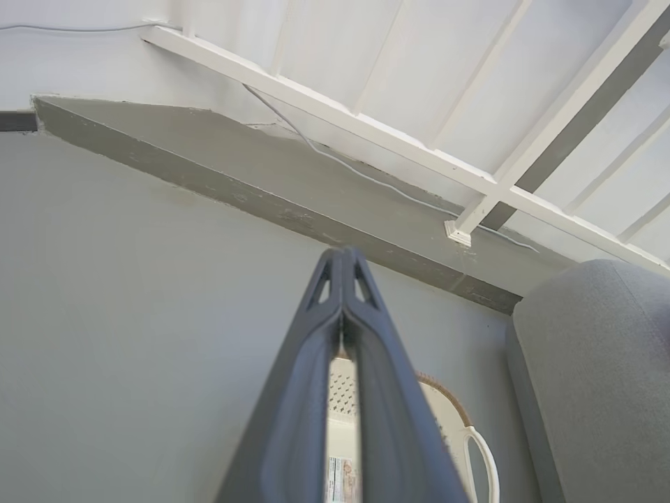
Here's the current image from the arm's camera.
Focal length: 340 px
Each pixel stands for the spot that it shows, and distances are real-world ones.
As the crow flies, the point at (648,408) to the point at (585,471) is 12.6 centimetres.
The photo places the point at (548,165) at a depth of 98.2 centimetres.
Of the point at (526,56) and the point at (585,471), the camera is farther from the point at (526,56).
The point at (610,97) lies at roughly 83.9 centimetres from the camera.
Between the point at (63,132) and the point at (648,408), the nearer to the camera turns out to be the point at (648,408).
The point at (33,251) has a depth from the camera of 53.2 centimetres.
